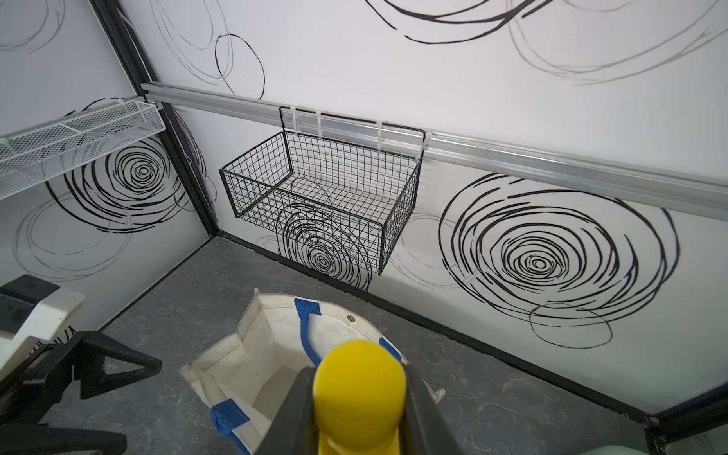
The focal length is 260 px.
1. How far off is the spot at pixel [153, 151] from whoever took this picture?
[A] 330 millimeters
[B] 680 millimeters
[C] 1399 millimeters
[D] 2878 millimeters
[B]
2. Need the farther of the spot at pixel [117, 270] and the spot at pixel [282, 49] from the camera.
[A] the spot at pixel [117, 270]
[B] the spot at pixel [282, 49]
[A]
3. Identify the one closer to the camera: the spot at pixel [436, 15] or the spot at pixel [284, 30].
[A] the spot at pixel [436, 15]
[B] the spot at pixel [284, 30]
[A]
